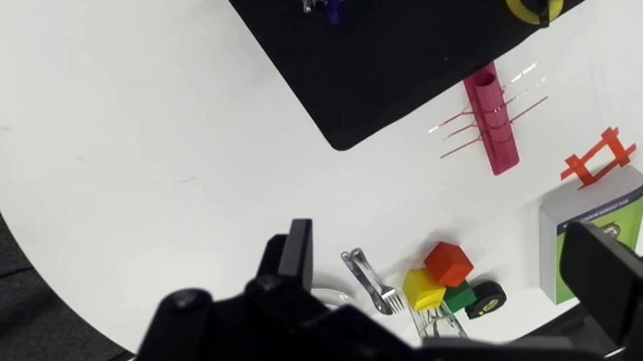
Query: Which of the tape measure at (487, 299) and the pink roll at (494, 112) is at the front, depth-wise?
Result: the pink roll
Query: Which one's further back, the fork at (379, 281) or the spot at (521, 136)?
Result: the fork at (379, 281)
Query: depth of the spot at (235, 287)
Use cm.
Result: 68.4 centimeters
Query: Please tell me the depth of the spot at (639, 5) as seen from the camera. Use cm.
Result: 56.7 centimeters
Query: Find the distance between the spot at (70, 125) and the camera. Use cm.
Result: 48.0 centimeters
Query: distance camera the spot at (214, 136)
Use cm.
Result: 52.9 centimeters
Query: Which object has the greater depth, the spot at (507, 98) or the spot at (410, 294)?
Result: the spot at (410, 294)
